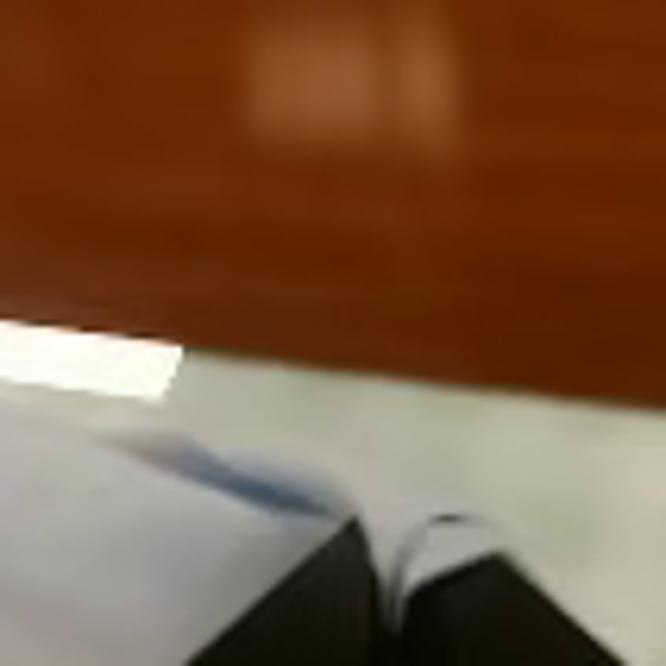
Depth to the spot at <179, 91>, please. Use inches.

36.4 in

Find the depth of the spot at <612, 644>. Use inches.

28.0 in

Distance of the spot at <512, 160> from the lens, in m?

0.837 m

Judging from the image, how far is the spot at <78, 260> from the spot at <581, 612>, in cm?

35.9 cm

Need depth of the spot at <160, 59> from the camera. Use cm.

94.4 cm

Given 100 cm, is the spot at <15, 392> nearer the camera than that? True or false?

true

